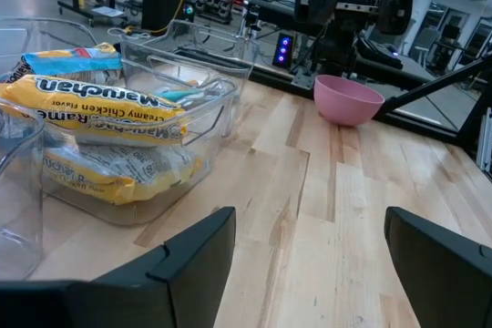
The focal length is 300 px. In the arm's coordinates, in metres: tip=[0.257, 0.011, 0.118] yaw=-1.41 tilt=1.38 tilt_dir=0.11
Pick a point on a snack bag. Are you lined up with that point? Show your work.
Snack bag: pixel (87, 108)
Spot straight below the gripper: below the image
Gap right in the image: about -0.151 m
Gap up in the image: about 0.124 m
Image right, in the arm's axes = (cos(yaw), sin(yaw)) = (cos(-1.41), sin(-1.41)) = (0.160, -0.987)
Image up, in the arm's axes = (-sin(yaw), cos(yaw)) = (0.987, 0.160)
Move = gap right * image right + gap up * image up = -0.151 * (0.160, -0.987) + 0.124 * (0.987, 0.160) = (0.098, 0.169) m
Target = tip + move = (0.257, 0.011) + (0.098, 0.169) = (0.355, 0.180) m
Length of the move = sqrt(0.098^2 + 0.169^2) = 0.195 m
Lined up (within 0.02 m)? 0.195 >= 0.02, so no
